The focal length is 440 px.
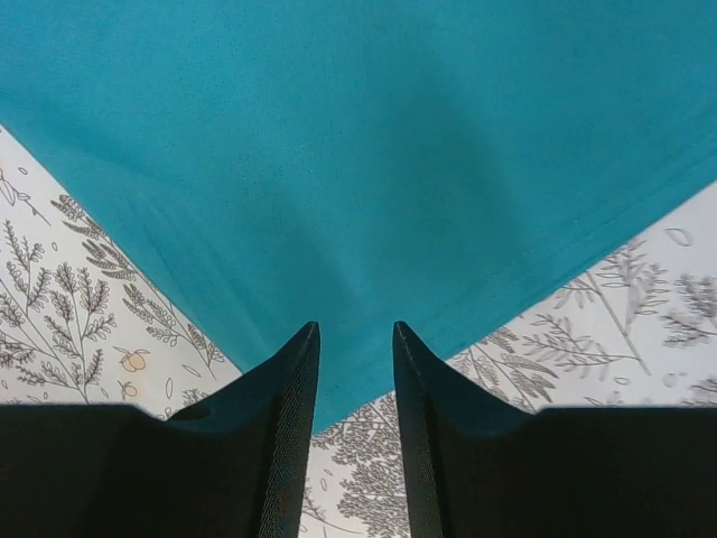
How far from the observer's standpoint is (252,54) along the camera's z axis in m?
0.168

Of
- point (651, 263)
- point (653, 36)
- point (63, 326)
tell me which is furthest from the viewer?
point (63, 326)

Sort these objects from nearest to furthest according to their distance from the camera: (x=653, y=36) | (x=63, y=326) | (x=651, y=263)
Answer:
(x=653, y=36) → (x=651, y=263) → (x=63, y=326)

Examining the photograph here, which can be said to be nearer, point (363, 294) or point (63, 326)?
point (363, 294)

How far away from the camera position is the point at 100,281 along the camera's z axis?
213 mm

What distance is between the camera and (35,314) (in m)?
0.224

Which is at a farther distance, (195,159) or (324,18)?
(195,159)

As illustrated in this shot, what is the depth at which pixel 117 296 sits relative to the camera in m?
0.215

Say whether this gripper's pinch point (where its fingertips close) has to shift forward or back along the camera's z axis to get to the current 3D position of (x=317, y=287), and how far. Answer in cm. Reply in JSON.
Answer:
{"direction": "forward", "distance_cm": 5.2}

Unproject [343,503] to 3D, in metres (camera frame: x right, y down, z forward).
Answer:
(-0.009, 0.131, 0.250)

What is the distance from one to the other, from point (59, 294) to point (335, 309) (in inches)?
5.50

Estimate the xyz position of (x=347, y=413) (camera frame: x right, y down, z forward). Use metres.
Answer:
(-0.006, 0.071, 0.226)

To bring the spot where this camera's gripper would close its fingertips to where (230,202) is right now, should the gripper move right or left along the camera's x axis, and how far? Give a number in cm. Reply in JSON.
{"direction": "left", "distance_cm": 5.4}

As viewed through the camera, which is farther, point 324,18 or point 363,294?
point 363,294

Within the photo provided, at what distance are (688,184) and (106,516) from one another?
20.7 centimetres

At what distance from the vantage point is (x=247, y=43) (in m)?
0.166

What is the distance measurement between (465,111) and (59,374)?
0.804 feet

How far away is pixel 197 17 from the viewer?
0.165 metres

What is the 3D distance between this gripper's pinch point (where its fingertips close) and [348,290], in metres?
0.052

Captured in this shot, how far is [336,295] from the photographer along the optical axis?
0.201 metres

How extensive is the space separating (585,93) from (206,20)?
14.4cm

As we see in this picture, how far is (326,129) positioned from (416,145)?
36 mm

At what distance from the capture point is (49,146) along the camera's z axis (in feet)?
0.623

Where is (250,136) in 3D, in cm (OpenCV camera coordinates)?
(-4.4, -5.6, 17.9)

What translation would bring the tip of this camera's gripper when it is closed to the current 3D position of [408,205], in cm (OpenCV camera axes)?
(2.2, -4.7, 3.3)

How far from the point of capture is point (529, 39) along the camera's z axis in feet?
0.514
